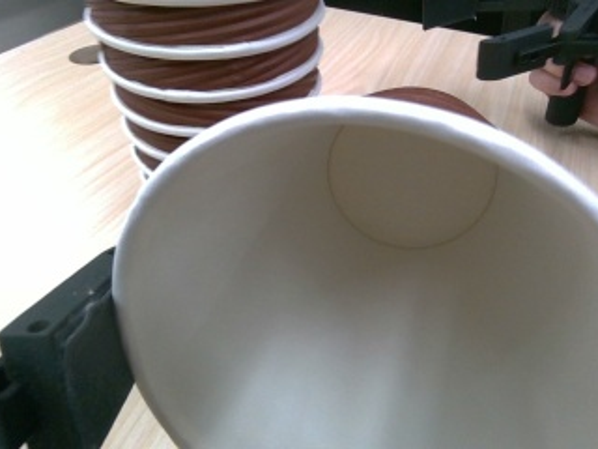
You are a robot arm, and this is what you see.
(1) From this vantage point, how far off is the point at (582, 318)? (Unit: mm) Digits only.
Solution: 59
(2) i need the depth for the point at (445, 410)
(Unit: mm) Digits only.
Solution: 79
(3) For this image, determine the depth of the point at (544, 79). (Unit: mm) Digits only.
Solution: 285
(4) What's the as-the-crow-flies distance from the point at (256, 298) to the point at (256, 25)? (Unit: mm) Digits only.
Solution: 91
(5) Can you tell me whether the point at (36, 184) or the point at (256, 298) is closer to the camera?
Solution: point at (256, 298)
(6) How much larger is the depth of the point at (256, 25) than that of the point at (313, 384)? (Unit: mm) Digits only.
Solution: 43
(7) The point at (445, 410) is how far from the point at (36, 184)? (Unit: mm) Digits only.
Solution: 299
